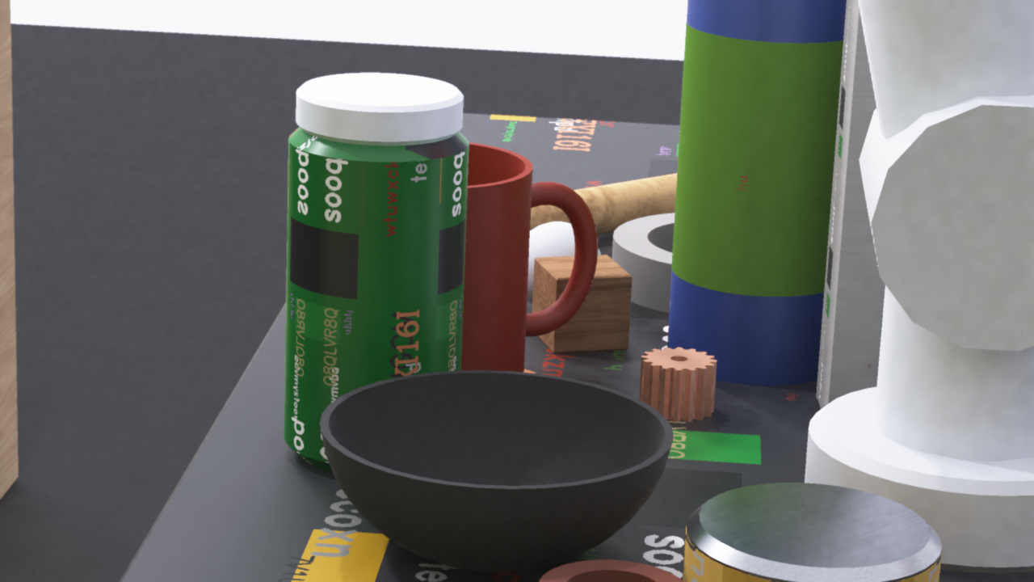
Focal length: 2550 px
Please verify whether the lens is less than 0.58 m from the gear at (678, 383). no
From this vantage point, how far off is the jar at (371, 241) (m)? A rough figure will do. 0.94 m
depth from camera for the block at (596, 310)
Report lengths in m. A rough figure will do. 1.13 m
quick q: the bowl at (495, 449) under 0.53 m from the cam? no
